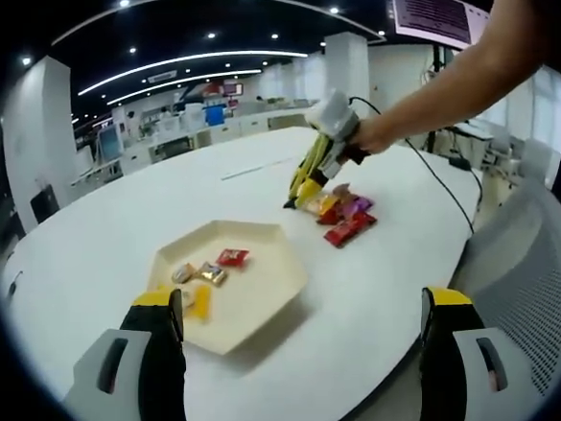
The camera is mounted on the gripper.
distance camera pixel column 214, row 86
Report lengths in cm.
589.6 cm
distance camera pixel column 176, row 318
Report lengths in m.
0.084 m
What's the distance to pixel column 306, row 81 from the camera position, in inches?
209.0 in
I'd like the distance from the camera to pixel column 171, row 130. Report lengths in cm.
204.9 cm
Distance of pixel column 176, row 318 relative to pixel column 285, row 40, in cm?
599.2 cm
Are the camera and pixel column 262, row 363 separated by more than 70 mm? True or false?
true
